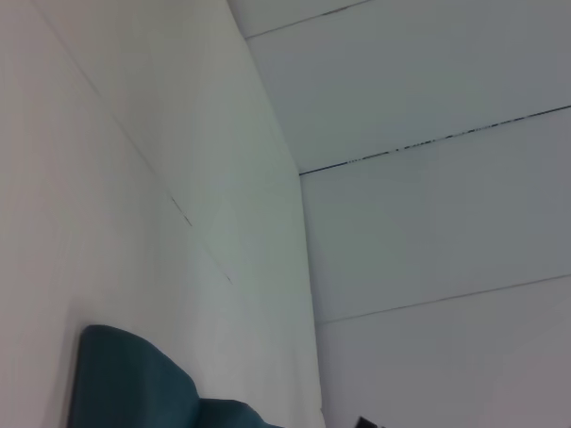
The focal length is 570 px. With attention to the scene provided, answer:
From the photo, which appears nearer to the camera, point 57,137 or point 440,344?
point 57,137

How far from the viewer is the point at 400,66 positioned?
1138mm

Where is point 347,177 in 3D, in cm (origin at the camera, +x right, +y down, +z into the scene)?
(14.1, -8.3, 130.6)

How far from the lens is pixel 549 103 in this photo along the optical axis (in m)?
1.209

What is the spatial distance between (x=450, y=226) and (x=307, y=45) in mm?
453

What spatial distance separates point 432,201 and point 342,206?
0.193 m

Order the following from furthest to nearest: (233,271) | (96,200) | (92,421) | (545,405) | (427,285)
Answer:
(427,285) > (545,405) > (233,271) > (96,200) > (92,421)

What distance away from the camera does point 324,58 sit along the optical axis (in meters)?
1.122

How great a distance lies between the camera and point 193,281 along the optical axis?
55.6 cm

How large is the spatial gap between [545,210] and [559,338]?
260 mm

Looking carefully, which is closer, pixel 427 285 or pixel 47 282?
pixel 47 282

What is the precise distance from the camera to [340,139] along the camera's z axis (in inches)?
50.08

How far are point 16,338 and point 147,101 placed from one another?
0.306 metres

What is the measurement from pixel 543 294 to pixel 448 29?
20.08 inches

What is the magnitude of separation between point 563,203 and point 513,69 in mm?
279

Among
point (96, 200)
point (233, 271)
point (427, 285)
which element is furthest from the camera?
point (427, 285)

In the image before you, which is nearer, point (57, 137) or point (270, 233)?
point (57, 137)

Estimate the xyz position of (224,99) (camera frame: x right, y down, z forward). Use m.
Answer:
(-0.089, -0.167, 0.839)

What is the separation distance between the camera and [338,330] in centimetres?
110.4

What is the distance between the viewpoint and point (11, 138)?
1.097 ft

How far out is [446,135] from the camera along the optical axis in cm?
126.8

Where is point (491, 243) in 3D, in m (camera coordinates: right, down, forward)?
(0.392, 0.057, 1.106)

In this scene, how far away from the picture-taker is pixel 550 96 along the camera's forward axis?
1197 millimetres
